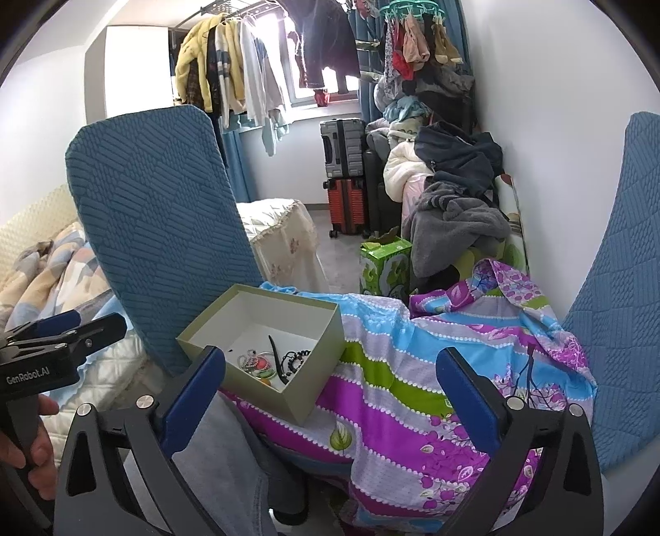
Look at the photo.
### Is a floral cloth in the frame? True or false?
True

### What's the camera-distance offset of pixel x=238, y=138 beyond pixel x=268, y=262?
1396 millimetres

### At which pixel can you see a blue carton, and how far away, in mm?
I don't see a blue carton.

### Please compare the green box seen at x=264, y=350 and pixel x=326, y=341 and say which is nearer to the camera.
Pixel x=326, y=341

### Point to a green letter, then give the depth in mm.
This image doesn't seem to have a green letter in it.

